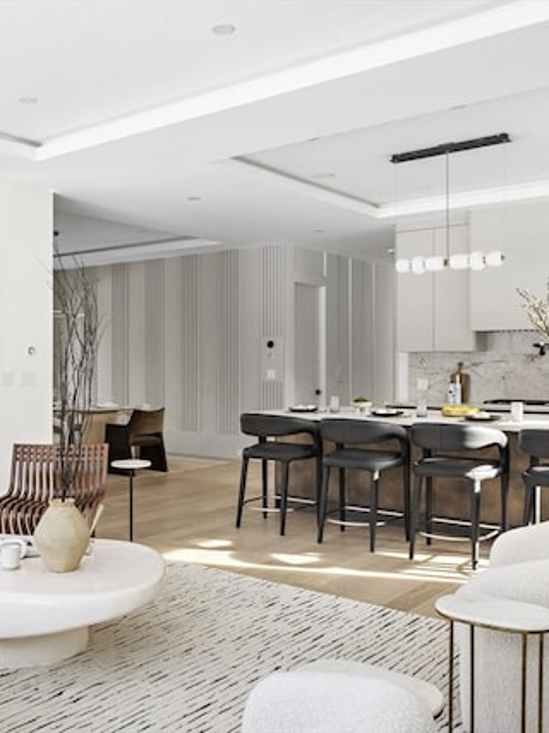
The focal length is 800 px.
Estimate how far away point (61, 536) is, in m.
3.385
